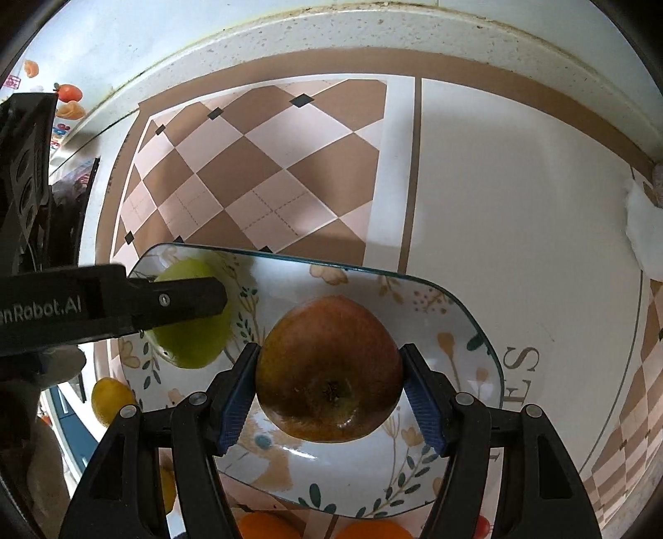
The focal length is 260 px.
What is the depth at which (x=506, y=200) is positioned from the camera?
0.122m

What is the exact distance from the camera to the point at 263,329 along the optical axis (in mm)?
148

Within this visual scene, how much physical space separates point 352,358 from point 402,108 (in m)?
0.156

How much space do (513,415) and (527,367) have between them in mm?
85

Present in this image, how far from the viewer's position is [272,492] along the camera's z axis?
0.416 feet

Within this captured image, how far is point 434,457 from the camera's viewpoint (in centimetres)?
11.6

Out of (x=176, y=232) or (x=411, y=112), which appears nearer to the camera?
(x=411, y=112)

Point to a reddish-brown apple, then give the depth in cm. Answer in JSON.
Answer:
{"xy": [329, 369], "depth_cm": 8.3}

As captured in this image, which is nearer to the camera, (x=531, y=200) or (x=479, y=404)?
(x=479, y=404)

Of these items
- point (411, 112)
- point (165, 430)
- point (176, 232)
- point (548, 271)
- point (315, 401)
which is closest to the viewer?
point (165, 430)

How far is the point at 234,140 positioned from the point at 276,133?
3.7 centimetres

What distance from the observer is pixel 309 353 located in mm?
84

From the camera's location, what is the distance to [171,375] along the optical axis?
0.557 ft

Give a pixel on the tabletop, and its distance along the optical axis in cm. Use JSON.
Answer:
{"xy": [518, 215], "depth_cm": 12.0}

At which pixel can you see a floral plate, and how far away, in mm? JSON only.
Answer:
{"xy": [447, 315], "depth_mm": 109}

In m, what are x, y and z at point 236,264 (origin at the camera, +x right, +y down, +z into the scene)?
(-0.052, -0.010, 0.135)

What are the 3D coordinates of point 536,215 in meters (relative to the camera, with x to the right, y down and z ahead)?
(0.129, -0.041, 0.117)

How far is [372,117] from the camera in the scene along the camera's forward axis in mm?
141

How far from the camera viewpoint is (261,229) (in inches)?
6.23

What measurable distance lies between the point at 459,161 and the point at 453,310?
0.092 m
